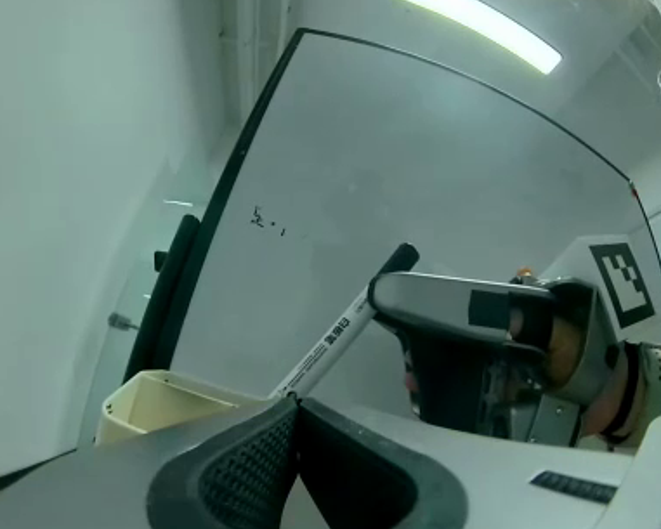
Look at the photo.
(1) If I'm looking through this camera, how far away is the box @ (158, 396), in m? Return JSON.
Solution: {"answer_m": 0.171}
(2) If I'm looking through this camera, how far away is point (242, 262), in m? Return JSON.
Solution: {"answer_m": 0.284}
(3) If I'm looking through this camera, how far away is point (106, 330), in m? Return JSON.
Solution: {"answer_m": 1.063}
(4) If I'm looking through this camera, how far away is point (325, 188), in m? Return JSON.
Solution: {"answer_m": 0.346}
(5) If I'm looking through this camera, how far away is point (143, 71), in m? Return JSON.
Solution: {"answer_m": 1.068}
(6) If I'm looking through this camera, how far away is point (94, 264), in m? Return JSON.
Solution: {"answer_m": 1.027}
